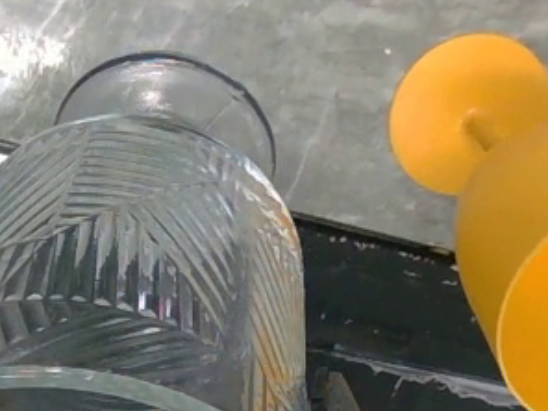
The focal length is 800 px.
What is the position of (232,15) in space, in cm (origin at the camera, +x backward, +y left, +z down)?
(-33.2, 1.6, -7.5)

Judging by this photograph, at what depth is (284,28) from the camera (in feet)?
1.101

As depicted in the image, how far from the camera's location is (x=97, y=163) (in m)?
0.144

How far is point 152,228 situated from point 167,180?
0.014 meters

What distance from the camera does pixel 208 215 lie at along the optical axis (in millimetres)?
139

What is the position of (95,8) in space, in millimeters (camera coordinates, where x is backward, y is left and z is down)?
(-327, 69, -76)

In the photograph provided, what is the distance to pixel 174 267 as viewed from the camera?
0.412 ft

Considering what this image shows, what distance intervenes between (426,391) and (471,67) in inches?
6.78

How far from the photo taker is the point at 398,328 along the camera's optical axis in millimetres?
402

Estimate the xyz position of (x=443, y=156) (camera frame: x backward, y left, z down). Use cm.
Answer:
(-36.3, -7.7, -2.2)

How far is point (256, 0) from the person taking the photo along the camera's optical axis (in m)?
0.330

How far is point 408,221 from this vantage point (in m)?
0.379

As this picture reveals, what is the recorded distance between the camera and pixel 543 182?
0.216 metres

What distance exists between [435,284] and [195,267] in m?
0.283

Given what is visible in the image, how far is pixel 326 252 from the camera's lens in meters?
0.381
